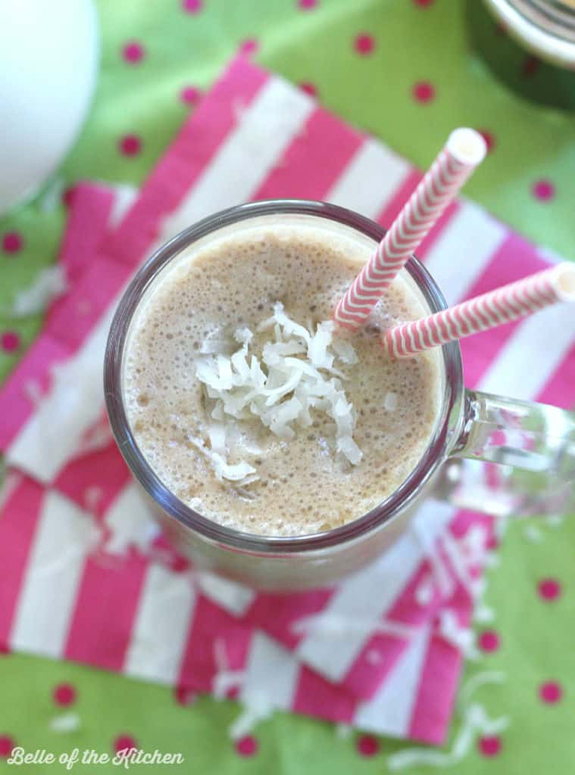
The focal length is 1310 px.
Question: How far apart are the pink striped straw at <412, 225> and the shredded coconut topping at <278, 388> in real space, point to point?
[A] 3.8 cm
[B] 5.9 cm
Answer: B

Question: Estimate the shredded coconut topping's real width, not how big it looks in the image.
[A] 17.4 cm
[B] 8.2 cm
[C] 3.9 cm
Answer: C

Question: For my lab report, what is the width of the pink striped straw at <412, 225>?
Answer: 0.6 cm

